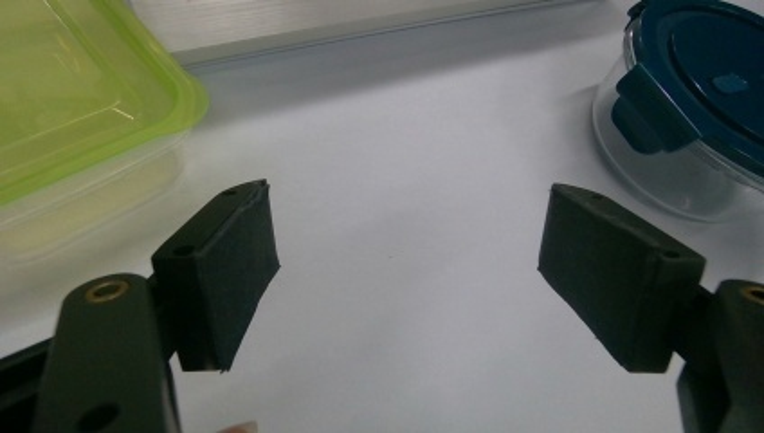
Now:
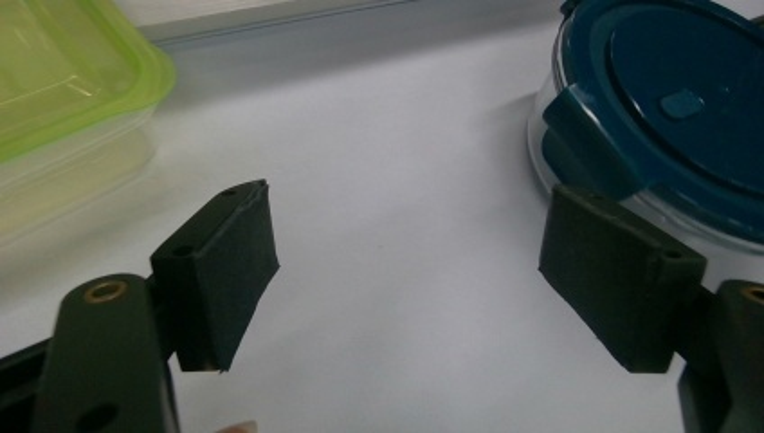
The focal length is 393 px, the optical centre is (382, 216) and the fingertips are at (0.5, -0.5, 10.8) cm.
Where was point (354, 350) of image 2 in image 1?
[355, 356]
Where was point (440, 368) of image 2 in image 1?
[441, 372]
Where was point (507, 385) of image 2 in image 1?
[507, 388]
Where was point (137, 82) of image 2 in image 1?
[175, 107]
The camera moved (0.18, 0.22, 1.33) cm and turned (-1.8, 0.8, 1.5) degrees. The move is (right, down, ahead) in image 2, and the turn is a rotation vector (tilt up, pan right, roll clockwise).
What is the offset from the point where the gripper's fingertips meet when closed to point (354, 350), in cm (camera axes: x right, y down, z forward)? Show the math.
Match in image 1: (355, 356)
Lens distortion: small
With the camera's turn undone = (355, 356) rotated by (1.8, -0.8, -1.5) degrees = (353, 343)
Disparity in y = 343 - 350 = -7 px, too small to triangulate
Estimated depth ≈ 15.9 cm
Right of the camera = (x - centre x) · depth / focal length = (354 - 382) · 15.9 / 393 = -1.1 cm
Down from the camera = (y - centre y) · depth / focal length = (350 - 216) · 15.9 / 393 = 5.4 cm
From the fingertips = (right, down, depth) - fingertips = (-1.1, 5.4, 15.9) - (0.5, -0.5, 10.8) = (-1.6, 5.9, 5.1) cm
Between the fingers? no
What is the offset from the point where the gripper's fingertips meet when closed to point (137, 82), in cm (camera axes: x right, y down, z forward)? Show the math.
Match in image 1: (175, 107)
Lens distortion: small
With the camera's turn undone = (175, 107) rotated by (1.8, -0.8, -1.5) degrees = (163, 98)
Disparity in x = 163 - 137 = 26 px
Pixels from centre = 163 - 382 = -219 px
Depth = (focal length · move right - pixels from centre · move ahead) / disparity = (393 · 0.18 - (-219) · 1.33) / 26 = (70.74 - (-291.27)) / 26 = 362.01 / 26 = 13.9 cm
Right of the camera = (x - centre x) · depth / focal length = (137 - 382) · 13.9 / 393 = -8.7 cm
Down from the camera = (y - centre y) · depth / focal length = (82 - 216) · 13.9 / 393 = -4.7 cm
From the fingertips = (right, down, depth) - fingertips = (-8.7, -4.7, 13.9) - (0.5, -0.5, 10.8) = (-9.2, -4.2, 3.1) cm
Between the fingers? no
